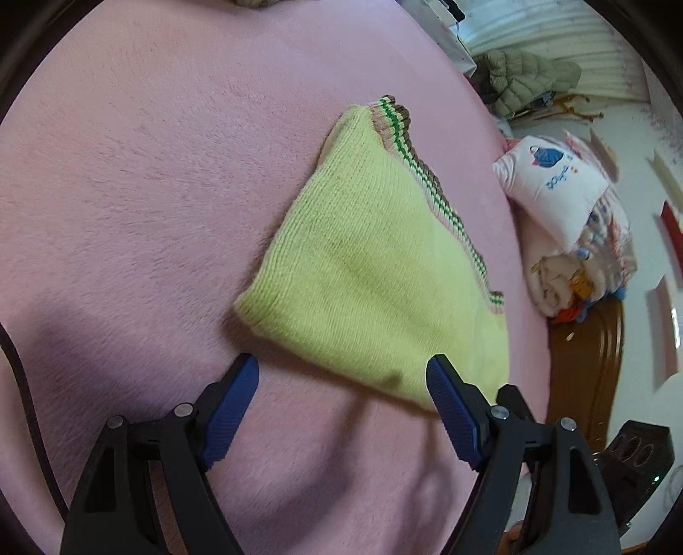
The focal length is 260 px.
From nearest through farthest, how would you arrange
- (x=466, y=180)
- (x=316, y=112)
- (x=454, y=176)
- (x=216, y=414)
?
(x=216, y=414)
(x=316, y=112)
(x=454, y=176)
(x=466, y=180)

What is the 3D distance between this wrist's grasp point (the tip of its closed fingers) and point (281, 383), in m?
0.032

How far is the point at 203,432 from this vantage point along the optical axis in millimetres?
63

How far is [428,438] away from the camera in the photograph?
0.661 ft

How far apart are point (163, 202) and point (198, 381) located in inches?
3.17

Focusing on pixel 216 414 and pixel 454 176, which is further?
pixel 454 176

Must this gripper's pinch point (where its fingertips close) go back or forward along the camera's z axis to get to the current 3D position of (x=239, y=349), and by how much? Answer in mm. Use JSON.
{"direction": "back", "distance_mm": 19}

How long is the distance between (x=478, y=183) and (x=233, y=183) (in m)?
0.537

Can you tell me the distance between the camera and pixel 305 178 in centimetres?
15.2

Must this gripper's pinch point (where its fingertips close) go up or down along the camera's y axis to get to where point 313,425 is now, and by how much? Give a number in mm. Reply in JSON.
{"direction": "down", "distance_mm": 38}

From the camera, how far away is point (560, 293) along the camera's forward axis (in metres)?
0.835

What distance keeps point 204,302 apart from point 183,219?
0.129 ft

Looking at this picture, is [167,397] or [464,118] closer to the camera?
[167,397]

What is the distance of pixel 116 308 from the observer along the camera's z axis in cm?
7.6

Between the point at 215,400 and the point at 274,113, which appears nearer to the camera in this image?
the point at 215,400

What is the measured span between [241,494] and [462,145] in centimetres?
64.4

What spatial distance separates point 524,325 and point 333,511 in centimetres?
81.8

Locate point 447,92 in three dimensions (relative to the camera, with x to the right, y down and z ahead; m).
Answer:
(0.294, -0.538, 0.527)

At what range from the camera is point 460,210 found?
1.168 feet

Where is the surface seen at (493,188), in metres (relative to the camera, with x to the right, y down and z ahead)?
(0.426, -0.279, 0.605)

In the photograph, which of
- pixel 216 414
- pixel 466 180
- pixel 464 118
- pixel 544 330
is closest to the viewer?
pixel 216 414

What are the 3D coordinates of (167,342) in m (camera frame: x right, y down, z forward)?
(-0.071, 0.022, 0.090)

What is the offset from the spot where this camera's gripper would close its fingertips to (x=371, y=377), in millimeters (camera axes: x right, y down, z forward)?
(17, 12, 5)

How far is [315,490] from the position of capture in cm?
11.9

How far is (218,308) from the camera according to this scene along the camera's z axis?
109 millimetres

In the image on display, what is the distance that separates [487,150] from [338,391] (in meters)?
0.927

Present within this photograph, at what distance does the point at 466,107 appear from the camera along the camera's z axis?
2.174 ft
